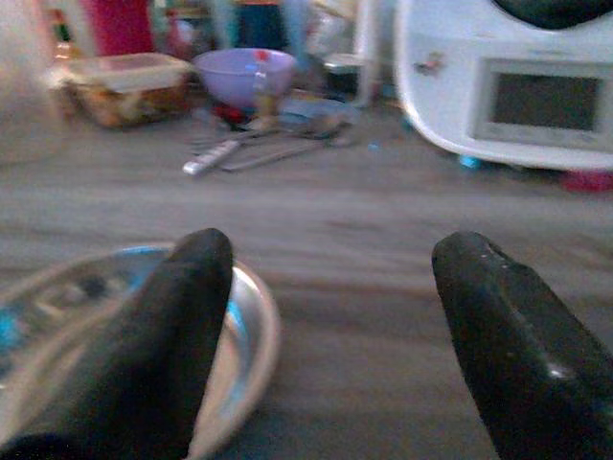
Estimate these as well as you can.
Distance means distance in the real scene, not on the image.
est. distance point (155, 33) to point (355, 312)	53.4 cm.
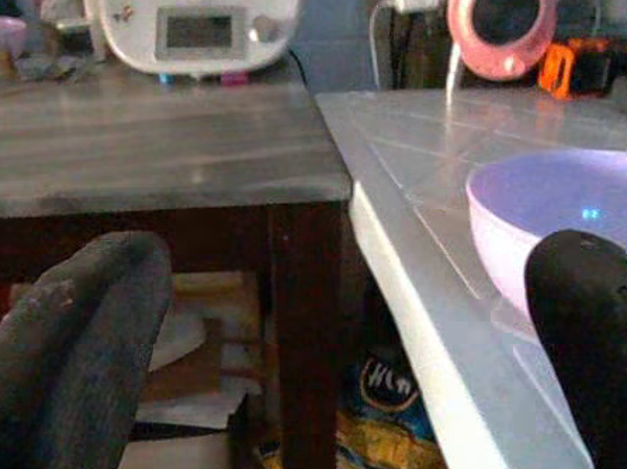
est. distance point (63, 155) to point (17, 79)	35.1 cm.
